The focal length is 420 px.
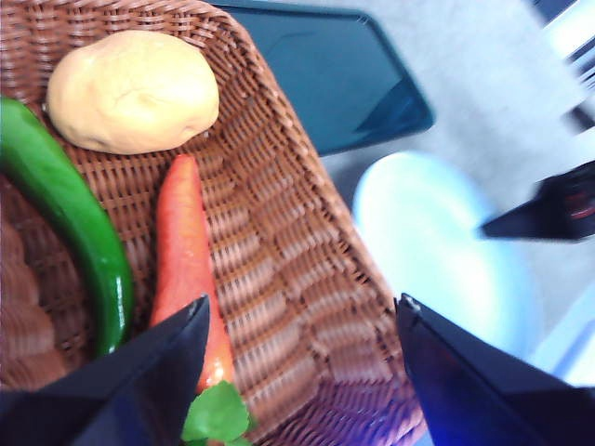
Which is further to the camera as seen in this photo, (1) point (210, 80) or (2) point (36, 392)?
(1) point (210, 80)

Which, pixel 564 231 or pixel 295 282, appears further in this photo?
pixel 564 231

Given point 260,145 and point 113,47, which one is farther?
point 260,145

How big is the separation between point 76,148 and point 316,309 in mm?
175

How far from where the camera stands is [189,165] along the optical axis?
26.1cm

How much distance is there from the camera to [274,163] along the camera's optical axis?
0.279m

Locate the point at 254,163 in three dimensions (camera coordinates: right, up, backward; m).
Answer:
(-0.034, 0.041, -0.288)

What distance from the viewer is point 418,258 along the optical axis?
0.373 metres

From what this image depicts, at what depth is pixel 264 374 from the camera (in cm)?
8.4

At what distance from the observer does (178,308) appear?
8.35 inches

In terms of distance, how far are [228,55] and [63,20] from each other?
0.099 m

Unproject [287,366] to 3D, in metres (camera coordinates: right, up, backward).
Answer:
(-0.004, -0.032, -0.095)

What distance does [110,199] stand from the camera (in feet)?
0.812

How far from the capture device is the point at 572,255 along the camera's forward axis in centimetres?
51.5

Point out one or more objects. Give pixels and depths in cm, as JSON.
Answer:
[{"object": "dark flat tray", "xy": [344, 74], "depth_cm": 43.1}, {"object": "yellow-brown potato", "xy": [132, 89], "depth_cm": 21.8}, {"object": "green pepper", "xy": [64, 205], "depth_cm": 20.7}, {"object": "wicker basket", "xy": [279, 232], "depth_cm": 28.1}, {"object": "carrot", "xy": [186, 252], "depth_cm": 22.8}]

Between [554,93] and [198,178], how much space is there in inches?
27.29

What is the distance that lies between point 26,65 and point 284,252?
0.185 m

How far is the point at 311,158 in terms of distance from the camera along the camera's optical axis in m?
0.272
